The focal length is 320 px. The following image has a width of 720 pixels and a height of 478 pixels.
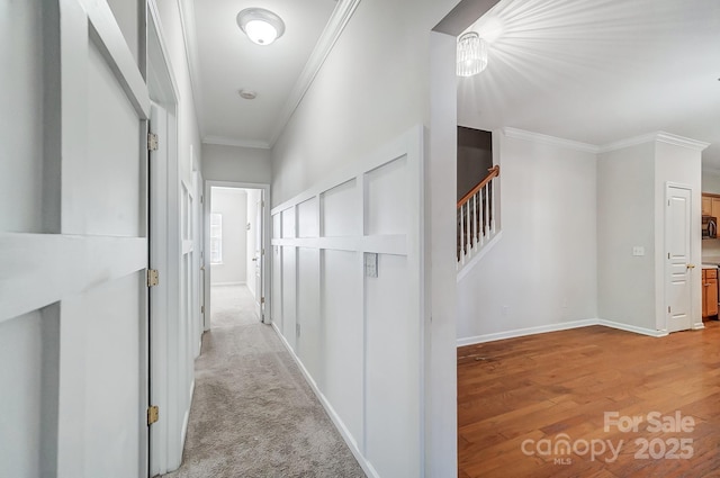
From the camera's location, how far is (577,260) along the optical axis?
482cm

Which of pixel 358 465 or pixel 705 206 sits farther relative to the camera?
pixel 705 206

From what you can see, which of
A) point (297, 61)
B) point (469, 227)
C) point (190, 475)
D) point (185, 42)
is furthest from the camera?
point (469, 227)

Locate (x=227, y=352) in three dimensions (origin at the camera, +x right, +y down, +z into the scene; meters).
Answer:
(-1.52, 1.31, 3.69)

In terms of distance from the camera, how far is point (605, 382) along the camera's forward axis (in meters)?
2.92

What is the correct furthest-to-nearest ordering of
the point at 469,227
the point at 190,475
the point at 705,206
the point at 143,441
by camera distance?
the point at 705,206, the point at 469,227, the point at 190,475, the point at 143,441

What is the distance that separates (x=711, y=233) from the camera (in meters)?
5.82

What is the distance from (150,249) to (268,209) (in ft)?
10.7

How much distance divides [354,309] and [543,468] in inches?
55.4

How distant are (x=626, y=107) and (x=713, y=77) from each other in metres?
0.72

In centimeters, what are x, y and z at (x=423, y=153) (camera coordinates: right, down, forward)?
(25, -34, 128)

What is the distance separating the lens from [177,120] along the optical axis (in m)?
1.88

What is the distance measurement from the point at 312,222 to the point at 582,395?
2688 millimetres

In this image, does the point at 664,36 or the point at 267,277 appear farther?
the point at 267,277

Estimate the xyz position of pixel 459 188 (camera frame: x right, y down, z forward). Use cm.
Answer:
(161, -82, 519)

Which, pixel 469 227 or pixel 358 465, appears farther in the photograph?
pixel 469 227

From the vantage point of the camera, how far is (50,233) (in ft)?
1.77

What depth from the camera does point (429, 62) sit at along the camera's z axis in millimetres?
1271

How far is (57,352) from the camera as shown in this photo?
21.3 inches

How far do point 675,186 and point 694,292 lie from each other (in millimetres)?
1641

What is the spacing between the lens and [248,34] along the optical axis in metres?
2.28

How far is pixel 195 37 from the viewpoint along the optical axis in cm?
241

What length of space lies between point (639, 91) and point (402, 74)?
3.28 meters
